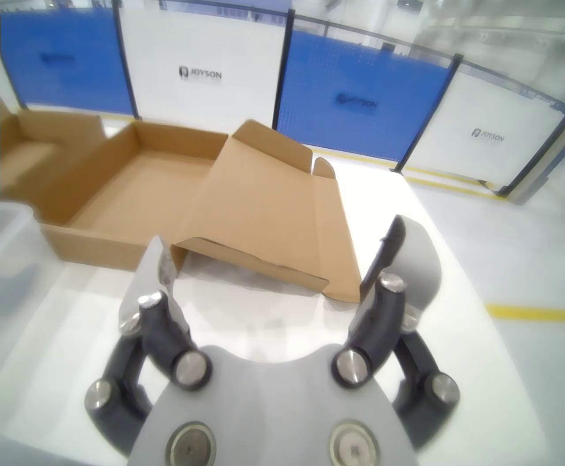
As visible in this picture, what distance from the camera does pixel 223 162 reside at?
0.385 m

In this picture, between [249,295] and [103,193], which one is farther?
[103,193]

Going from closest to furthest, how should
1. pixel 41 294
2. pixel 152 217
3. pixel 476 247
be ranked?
pixel 41 294 → pixel 152 217 → pixel 476 247

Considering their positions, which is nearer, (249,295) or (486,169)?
(249,295)

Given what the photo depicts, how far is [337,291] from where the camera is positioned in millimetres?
299

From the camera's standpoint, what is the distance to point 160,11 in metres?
1.625

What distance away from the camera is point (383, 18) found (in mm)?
1583

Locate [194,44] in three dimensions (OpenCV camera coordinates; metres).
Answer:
(-0.710, -1.608, 1.782)

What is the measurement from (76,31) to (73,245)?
2828mm

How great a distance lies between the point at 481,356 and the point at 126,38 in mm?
2902

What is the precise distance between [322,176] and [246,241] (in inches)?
12.08

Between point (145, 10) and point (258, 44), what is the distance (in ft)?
3.250

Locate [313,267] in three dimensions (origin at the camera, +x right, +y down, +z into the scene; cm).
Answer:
(5.4, 5.9, 30.4)

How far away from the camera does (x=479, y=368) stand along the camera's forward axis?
0.835 ft

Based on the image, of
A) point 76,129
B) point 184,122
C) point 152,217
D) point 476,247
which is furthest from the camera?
point 184,122

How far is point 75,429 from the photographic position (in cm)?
16.9

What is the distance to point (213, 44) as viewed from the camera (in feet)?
5.842

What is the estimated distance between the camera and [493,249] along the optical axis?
1.776 m

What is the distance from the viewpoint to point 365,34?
1659 mm

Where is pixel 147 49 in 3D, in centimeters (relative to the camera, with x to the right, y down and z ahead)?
(-117.1, -162.0, 182.4)

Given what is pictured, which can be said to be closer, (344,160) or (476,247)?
(476,247)

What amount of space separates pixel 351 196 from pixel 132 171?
47.3 centimetres

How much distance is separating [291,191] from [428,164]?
9.138 feet
